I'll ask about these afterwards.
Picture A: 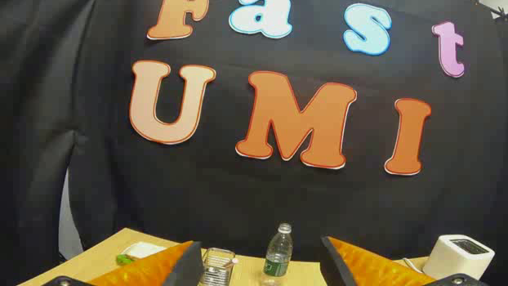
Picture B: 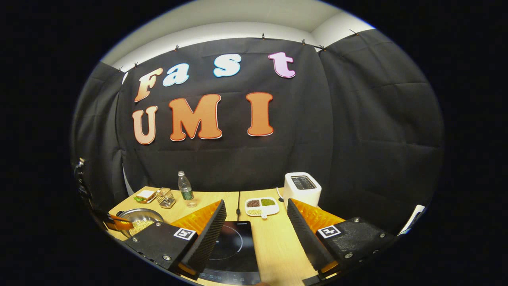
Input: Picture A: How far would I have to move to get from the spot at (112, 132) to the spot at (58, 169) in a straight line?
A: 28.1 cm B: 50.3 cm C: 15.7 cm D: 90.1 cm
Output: A
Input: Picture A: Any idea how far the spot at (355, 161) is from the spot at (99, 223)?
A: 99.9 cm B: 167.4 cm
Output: A
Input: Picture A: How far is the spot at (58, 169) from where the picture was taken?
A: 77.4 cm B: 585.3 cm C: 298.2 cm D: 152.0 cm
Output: A
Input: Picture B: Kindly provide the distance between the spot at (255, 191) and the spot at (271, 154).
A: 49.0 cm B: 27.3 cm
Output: B
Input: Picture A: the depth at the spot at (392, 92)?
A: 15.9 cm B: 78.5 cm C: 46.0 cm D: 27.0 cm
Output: B
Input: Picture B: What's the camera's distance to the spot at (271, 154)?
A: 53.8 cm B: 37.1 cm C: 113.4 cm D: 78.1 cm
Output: D
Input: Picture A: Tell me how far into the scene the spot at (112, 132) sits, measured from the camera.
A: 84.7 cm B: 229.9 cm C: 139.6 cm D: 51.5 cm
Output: A
